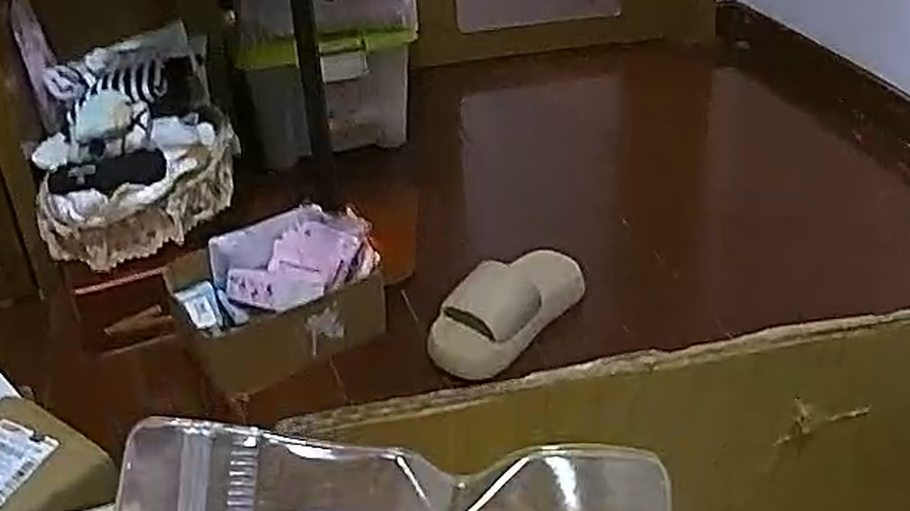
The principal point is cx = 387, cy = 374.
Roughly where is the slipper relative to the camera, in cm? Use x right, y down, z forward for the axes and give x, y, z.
[15.3, -5.0, 103.2]

